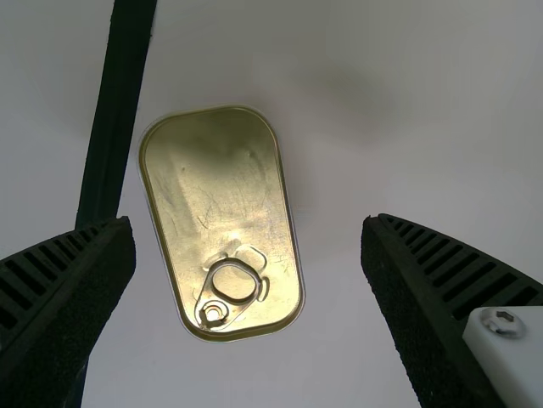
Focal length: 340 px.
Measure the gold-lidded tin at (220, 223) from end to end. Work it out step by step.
True span ≈ 9.9 cm
Opposite edges: (200, 110), (242, 337)
Span in pixels = sqrt((242 - 200)^2 + (337 - 110)^2) = 231 px
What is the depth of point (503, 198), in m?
0.201
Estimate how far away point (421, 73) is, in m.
0.178
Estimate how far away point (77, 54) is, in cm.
15.8
